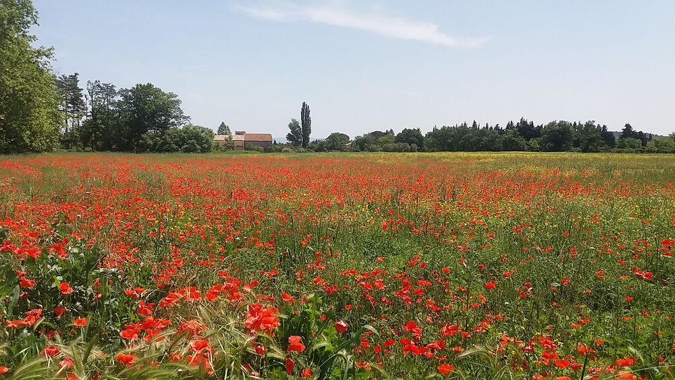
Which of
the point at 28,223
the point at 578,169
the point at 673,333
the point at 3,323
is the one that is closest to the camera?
the point at 3,323

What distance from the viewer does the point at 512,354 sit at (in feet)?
9.14

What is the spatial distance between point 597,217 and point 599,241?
5.67ft

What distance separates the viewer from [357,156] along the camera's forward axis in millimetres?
38188

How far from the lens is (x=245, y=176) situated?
15203 mm

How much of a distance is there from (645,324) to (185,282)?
4370mm

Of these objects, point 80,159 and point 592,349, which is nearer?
point 592,349

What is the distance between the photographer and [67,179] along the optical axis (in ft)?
41.4

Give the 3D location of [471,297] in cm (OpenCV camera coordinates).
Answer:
(153, 123, 419)

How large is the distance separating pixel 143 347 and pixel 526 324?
11.3 feet

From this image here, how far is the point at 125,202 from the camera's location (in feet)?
26.7

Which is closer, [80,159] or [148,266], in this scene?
[148,266]

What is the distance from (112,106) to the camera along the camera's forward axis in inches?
2501

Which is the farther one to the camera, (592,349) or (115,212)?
(115,212)

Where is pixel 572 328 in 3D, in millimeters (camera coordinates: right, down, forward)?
(2218, 1309, 3459)

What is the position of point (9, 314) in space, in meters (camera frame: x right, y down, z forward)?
(-2.17, 0.82, 2.41)

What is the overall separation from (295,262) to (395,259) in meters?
1.49

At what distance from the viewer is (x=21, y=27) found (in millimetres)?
27078

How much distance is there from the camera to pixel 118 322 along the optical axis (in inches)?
114

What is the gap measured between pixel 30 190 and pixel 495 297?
35.2 feet

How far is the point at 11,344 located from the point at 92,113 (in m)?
73.8

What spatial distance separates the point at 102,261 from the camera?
3729mm

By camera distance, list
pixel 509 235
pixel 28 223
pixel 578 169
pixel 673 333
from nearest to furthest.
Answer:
pixel 673 333 → pixel 28 223 → pixel 509 235 → pixel 578 169
